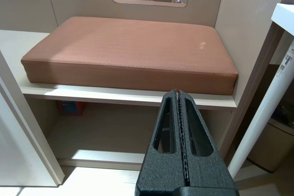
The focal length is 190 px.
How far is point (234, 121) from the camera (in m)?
0.65
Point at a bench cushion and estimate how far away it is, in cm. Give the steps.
Location: (131, 50)
Edges: (32, 48), (231, 60)
Apparent size = sqrt((231 - 32)^2 + (60 - 48)^2) = 199 px
Actual size: about 67.0 cm
Depth = focal length * actual size / apparent size = 190 * 67.0 / 199 = 64.0 cm
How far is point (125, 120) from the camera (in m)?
1.01
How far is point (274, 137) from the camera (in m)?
0.80
